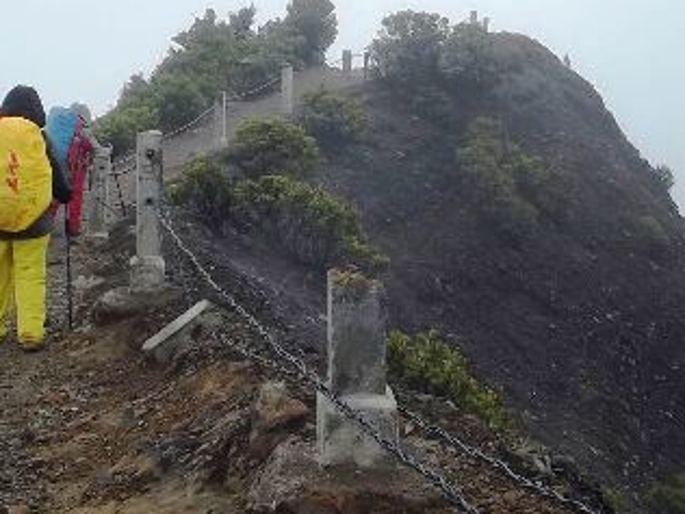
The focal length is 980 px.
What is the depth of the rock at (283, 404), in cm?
438.7
